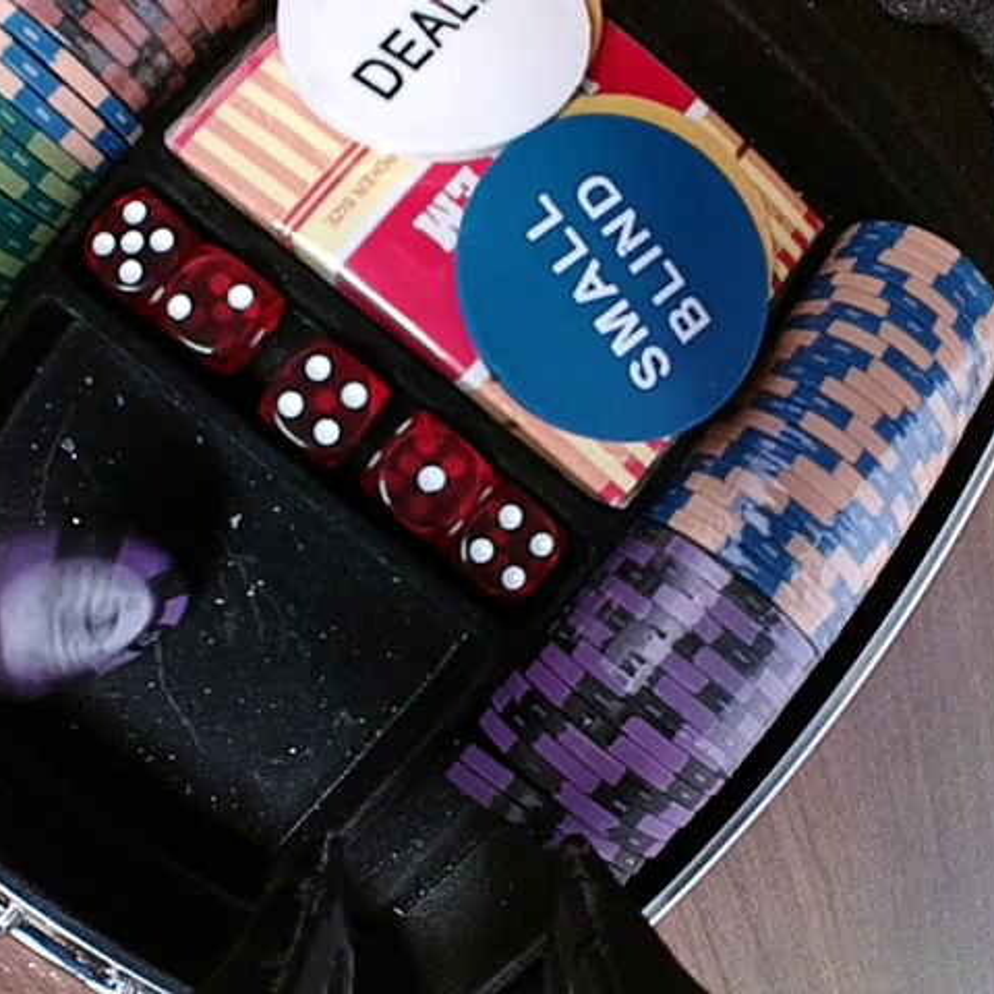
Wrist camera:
> What's the actual width across the dice at x=324, y=402? Answer in a sentence.
The dice at x=324, y=402 is roughly 1.6 centimeters across.
> hey which is further back, the white button at x=448, y=77 or the purple chip at x=69, y=601
Answer in a sentence.
Comparing the purple chip at x=69, y=601 and the white button at x=448, y=77, the more distant object is the purple chip.
> How far away from the viewer does the dice at x=324, y=402 sit? Answer in a sentence.
The picture puts the dice at x=324, y=402 at a depth of 10.5 centimeters.
